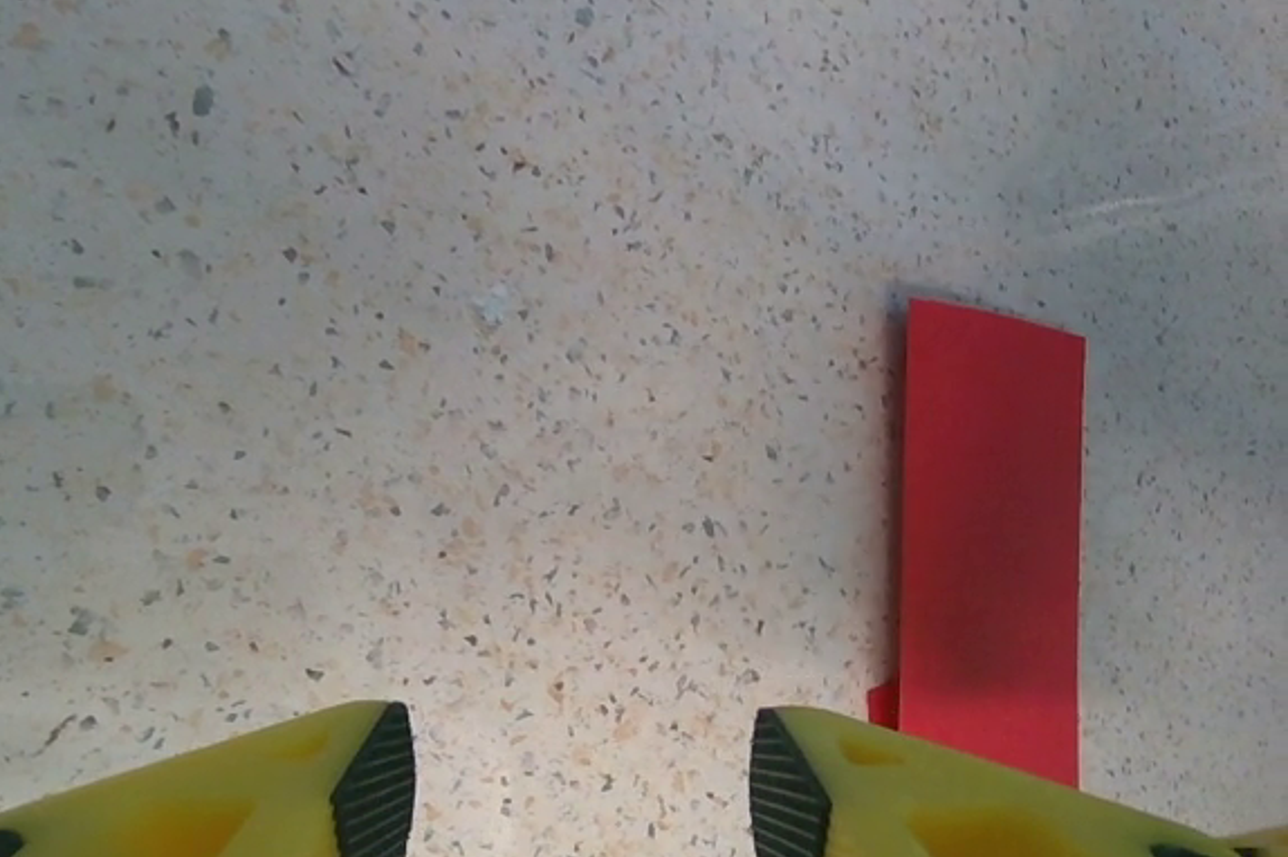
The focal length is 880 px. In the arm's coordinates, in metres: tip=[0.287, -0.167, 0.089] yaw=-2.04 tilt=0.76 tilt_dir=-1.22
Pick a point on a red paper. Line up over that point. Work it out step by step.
Red paper: at (997, 382)
Going straight down, the gripper lands at: (348, 630)
Error right in the image ≈ 0.192 m
Error up in the image ≈ 0.056 m
Image right, in the arm's axes = (cos(yaw), sin(yaw)) = (cos(-2.04), sin(-2.04)) = (-0.452, -0.892)
Image up, in the arm's axes = (-sin(yaw), cos(yaw)) = (0.892, -0.452)
Move = error right · image right + error up · image up = 0.192 · (-0.452, -0.892) + 0.056 · (0.892, -0.452) = (-0.037, -0.197) m
New position = tip + move = (0.287, -0.167) + (-0.037, -0.197) = (0.250, -0.364) m
Length of the move = √((-0.037)² + (-0.197)²) = 0.200 m
Lined up already (within 0.02 m)? 0.200 ≥ 0.02, so no
